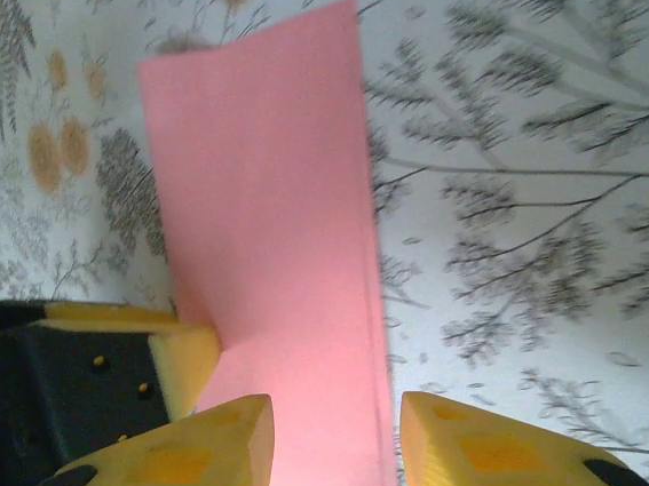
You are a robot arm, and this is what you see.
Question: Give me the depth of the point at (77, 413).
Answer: 13.6 centimeters.

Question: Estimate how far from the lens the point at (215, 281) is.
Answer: 18.7 centimeters.

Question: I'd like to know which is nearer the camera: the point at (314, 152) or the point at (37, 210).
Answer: The point at (314, 152).

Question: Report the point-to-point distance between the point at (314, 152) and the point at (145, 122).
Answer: 9.4 centimeters.

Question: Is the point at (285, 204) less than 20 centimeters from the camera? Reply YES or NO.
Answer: YES.

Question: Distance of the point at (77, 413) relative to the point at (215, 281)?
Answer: 6.9 centimeters.

